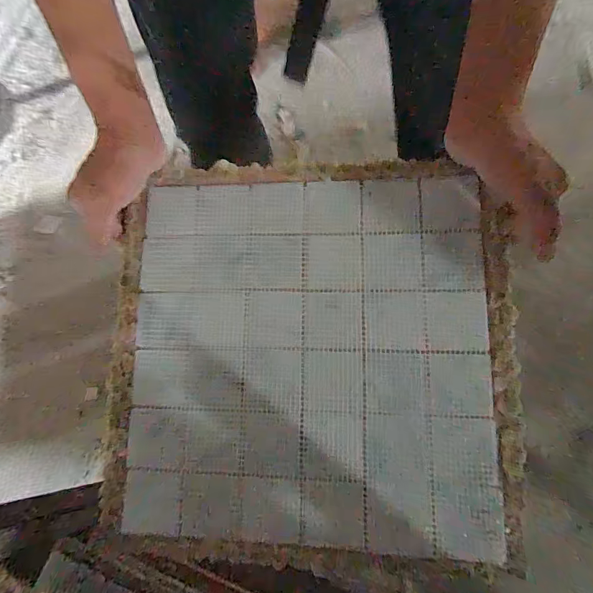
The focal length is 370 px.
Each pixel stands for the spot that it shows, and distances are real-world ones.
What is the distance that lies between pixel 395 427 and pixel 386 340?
0.069 metres

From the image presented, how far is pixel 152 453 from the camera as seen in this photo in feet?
1.073

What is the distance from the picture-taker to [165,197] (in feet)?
1.145

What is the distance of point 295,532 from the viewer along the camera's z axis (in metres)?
0.301

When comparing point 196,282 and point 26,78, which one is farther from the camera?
point 26,78

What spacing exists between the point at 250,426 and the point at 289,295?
11.6 centimetres

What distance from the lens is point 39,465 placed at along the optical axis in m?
0.732

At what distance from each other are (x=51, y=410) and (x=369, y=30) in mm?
1120

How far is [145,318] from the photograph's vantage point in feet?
1.102

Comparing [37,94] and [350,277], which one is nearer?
[350,277]

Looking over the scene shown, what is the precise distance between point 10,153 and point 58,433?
2.546ft

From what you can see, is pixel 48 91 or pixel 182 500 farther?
pixel 48 91

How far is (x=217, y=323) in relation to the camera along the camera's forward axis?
1.084 feet

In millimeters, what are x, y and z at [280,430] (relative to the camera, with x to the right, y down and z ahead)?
(-13, 111, 314)

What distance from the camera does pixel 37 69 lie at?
110.4 cm

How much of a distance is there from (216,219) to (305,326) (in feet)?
0.424

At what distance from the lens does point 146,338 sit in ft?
1.099

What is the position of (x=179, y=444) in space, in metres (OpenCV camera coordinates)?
(-0.100, 0.126, 0.324)

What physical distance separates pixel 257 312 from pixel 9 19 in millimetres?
1513

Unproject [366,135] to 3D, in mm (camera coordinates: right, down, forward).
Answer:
(178, -407, 897)

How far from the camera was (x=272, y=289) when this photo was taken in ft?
1.070
